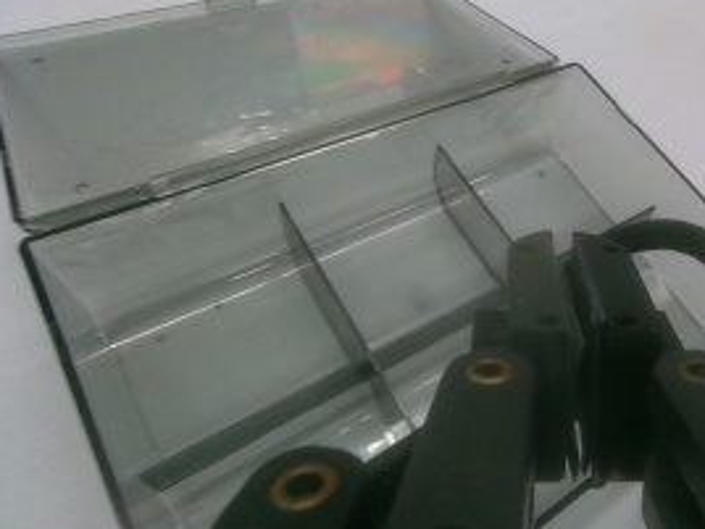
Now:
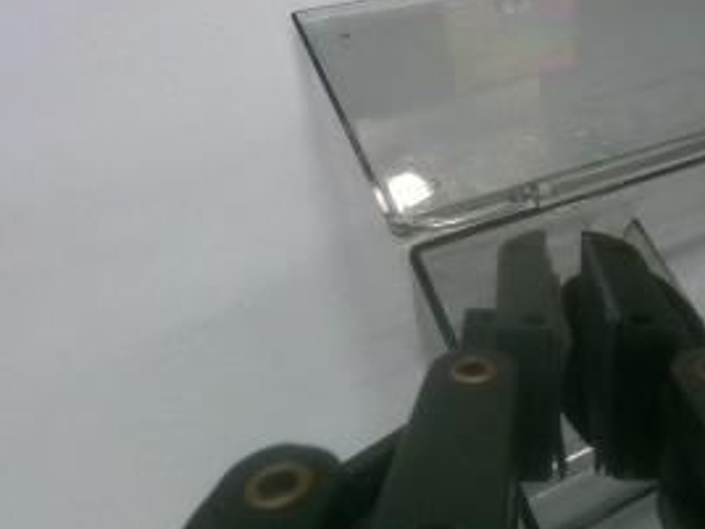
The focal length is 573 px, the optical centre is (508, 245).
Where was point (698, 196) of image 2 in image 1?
[351, 179]
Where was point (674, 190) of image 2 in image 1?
[315, 176]
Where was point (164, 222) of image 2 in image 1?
out of view
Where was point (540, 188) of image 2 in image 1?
[158, 181]
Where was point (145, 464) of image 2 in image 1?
out of view
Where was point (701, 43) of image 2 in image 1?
[401, 51]
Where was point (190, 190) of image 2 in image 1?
out of view
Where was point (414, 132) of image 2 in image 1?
[104, 146]
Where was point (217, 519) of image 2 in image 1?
on the gripper
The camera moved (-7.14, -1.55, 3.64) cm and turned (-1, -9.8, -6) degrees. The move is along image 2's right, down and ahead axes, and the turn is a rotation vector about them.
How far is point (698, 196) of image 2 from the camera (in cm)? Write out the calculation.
Same point in image 1: (351, 179)
Lens distortion: small
Corrected for the turn = (351, 179) rotated by (1, 9.8, 6) degrees = (460, 160)
Shift in x = 460 - 698 = -238 px
Pixels from centre = 460 - 508 = -48 px
Depth = (focal length * move right - pixels from centre * move ahead) / shift = (573 * (-7.14) - (-48) * 3.64) / (-238) = (-4091.22 - (-174.72)) / (-238) = -3916.5 / (-238) = 16.5 cm
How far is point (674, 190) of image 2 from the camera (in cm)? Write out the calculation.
Same point in image 1: (315, 176)
Lens distortion: small
Corrected for the turn = (315, 176) rotated by (1, 9.8, 6) degrees = (427, 155)
Shift in x = 427 - 674 = -247 px
Pixels from centre = 427 - 508 = -81 px
Depth = (focal length * move right - pixels from centre * move ahead) / shift = (573 * (-7.14) - (-81) * 3.64) / (-247) = (-4091.22 - (-294.84)) / (-247) = -3796.38 / (-247) = 15.4 cm
